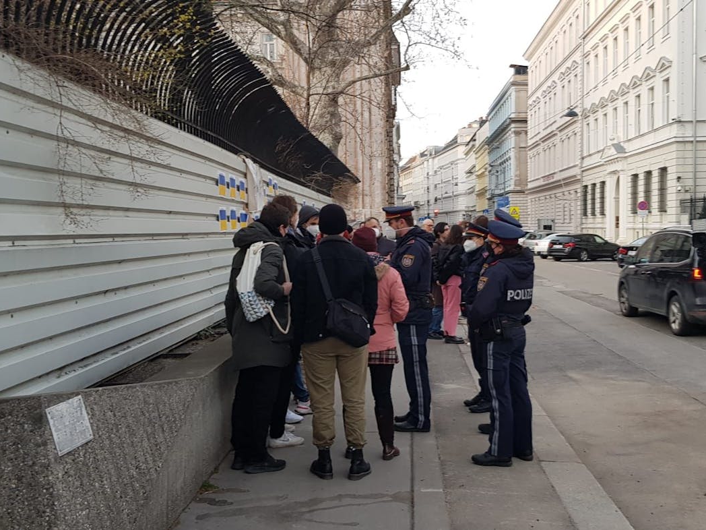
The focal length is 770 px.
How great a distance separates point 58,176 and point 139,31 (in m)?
1.60

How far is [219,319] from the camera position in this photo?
28.2ft

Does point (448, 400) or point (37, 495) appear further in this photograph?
point (448, 400)

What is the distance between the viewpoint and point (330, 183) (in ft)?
62.9

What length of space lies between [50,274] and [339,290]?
178 centimetres

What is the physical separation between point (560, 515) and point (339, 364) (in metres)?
1.69

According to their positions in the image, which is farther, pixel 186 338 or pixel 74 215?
pixel 186 338

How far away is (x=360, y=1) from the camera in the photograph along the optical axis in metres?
20.0

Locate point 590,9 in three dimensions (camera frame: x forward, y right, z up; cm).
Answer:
(5374, 1664, 1787)

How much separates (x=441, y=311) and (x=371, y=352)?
6.82m

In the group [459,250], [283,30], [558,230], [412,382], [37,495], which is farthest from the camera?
[558,230]

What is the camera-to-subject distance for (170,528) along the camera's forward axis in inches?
170

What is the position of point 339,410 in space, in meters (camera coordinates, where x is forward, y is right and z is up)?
(7.22, -0.12, -1.37)

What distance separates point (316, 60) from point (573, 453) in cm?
1514

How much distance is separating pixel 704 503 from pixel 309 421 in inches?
133

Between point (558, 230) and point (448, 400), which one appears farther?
point (558, 230)

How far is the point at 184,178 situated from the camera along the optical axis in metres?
7.01

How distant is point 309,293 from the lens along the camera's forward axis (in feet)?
16.8

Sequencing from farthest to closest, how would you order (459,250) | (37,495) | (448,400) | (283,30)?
(283,30) > (459,250) > (448,400) > (37,495)

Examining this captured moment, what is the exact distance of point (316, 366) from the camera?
5.20 m

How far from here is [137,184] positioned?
5646 millimetres

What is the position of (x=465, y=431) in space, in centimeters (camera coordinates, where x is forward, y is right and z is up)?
(668, 98, -145)

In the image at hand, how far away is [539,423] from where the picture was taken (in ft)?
22.8
